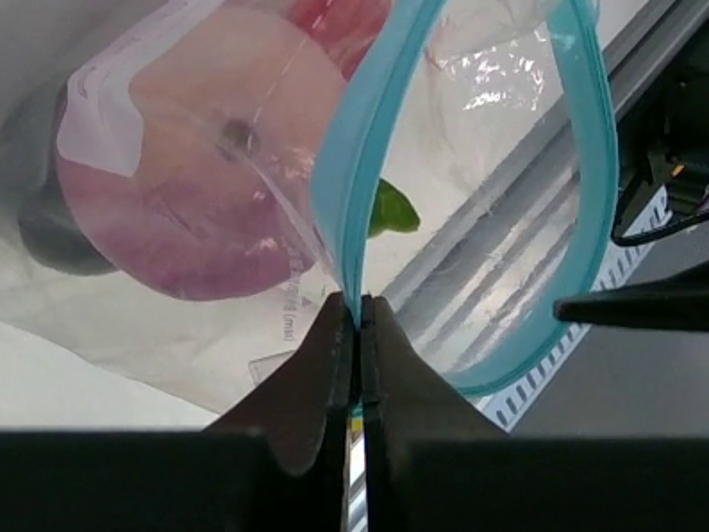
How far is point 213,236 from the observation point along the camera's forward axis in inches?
7.53

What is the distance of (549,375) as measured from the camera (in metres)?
0.494

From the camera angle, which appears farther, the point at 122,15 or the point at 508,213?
the point at 508,213

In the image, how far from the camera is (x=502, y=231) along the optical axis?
42.1cm

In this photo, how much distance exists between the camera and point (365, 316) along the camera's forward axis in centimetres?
12.4

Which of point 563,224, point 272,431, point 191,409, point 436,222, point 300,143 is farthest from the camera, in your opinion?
point 563,224

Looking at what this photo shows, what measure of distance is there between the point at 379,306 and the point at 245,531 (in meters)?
0.100

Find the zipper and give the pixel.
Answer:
(609, 124)

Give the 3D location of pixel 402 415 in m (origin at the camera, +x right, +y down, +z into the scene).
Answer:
(0.006, 0.017, 0.082)

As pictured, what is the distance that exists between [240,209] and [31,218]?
0.111 metres

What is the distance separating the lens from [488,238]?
0.415 metres

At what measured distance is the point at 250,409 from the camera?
3.31 inches

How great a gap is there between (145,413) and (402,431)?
0.257 metres

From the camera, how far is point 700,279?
169mm

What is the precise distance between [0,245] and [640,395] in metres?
0.512

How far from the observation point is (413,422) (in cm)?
7.9

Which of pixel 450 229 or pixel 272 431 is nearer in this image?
pixel 272 431

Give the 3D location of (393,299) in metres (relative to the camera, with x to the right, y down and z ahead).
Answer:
(0.022, 0.018, 0.386)
